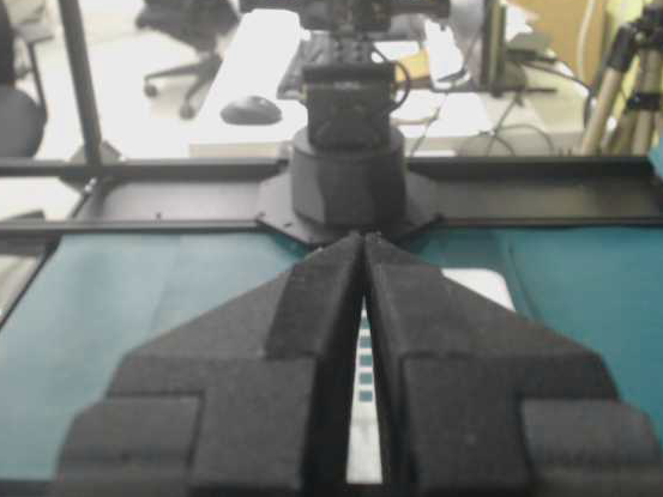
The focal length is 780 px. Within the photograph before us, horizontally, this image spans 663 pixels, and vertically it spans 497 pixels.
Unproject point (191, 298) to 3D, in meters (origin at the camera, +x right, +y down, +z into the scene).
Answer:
(-0.116, 0.042, 0.645)

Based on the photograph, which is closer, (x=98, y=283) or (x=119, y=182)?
(x=98, y=283)

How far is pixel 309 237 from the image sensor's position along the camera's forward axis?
68.1cm

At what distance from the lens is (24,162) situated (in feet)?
2.784

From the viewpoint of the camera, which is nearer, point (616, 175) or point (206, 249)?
point (206, 249)

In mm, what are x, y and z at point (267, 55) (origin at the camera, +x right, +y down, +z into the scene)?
(-118, -358, 1446)

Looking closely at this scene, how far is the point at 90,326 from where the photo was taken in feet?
2.012

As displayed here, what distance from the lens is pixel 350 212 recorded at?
2.253 ft

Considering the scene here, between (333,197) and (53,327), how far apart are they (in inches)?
9.95

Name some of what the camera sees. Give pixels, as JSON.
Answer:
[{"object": "basket", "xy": [484, 285]}]

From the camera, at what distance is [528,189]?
2.687 ft

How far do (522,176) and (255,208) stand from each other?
29.5 cm

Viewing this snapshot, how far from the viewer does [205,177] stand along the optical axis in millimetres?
855

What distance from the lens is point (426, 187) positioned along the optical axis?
30.70 inches

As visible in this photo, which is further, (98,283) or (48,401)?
(98,283)

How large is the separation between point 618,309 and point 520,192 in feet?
0.712

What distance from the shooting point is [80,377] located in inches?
22.01

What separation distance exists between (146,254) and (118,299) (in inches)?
2.82
